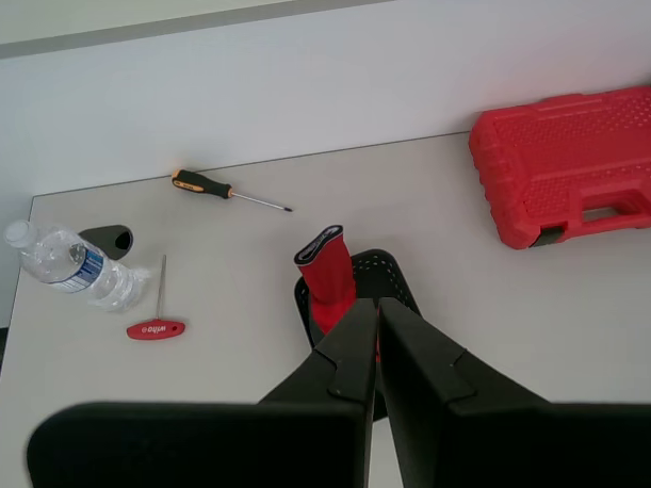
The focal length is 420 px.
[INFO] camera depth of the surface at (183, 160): 58 centimetres
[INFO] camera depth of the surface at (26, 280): 58 centimetres
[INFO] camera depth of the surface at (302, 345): 52 centimetres
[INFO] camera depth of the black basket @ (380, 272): 49 centimetres
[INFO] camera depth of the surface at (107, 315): 55 centimetres
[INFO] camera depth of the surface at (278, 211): 58 centimetres
